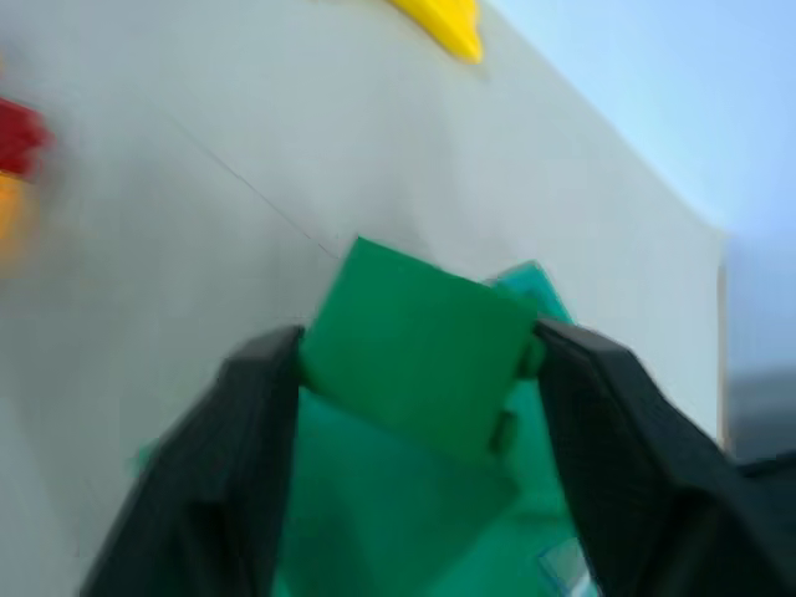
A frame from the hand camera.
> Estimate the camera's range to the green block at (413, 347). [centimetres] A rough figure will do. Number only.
9
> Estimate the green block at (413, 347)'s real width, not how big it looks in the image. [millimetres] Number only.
38
